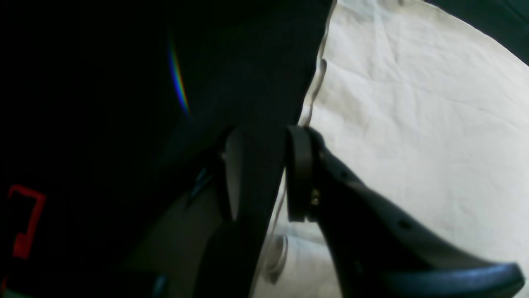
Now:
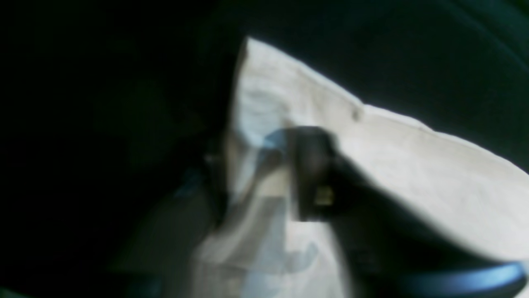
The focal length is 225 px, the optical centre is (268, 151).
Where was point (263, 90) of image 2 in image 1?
out of view
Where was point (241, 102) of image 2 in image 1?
out of view
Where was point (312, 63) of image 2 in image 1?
out of view
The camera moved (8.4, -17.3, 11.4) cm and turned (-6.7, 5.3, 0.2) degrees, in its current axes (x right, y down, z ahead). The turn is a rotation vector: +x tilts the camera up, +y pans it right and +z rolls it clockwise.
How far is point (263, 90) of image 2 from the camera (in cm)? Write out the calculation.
In image 1: out of view, so can't triangulate
Depth by eye ~ 11.7 cm
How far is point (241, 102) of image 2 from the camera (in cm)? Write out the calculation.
In image 1: out of view, so can't triangulate
Depth by eye ~ 11.4 cm
